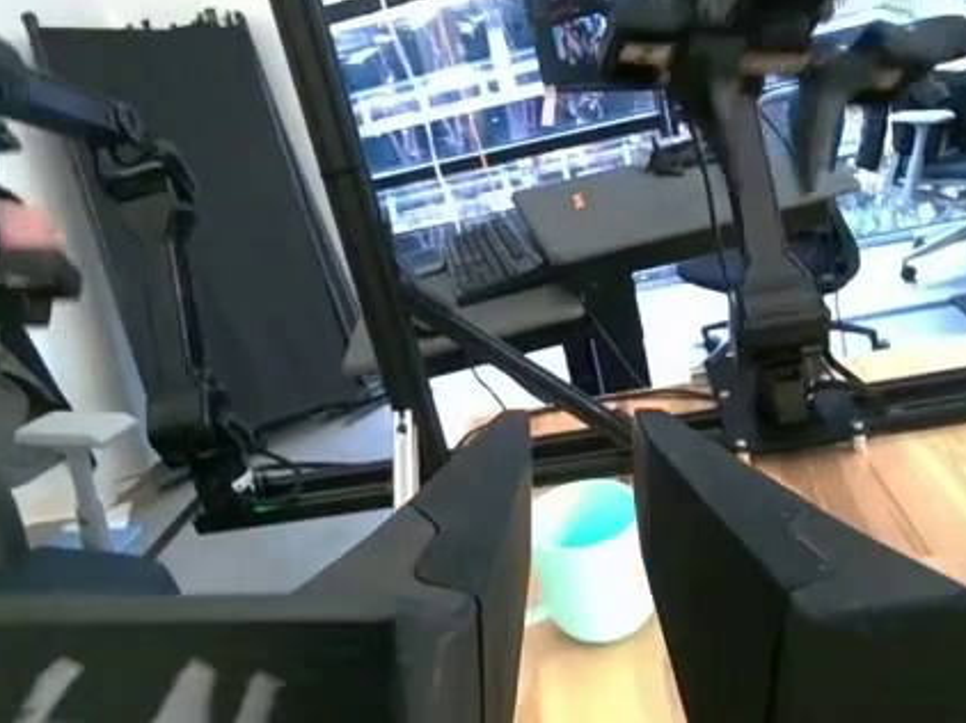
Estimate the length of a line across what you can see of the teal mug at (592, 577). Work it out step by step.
Actual size: about 11.3 cm
Endpoints: (588, 481), (595, 641)
Size in the image = sqrt((595 - 588)^2 + (641 - 481)^2) = 160 px
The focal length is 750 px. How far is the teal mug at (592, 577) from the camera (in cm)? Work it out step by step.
Depth = focal length * actual size / size in the image = 750 * 11.3 / 160 = 53.0 cm
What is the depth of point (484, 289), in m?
1.23
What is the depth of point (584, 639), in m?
0.54
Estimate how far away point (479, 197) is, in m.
3.75
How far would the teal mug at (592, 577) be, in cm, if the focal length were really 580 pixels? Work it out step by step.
Depth = focal length * actual size / size in the image = 580 * 11.3 / 160 = 41.0 cm
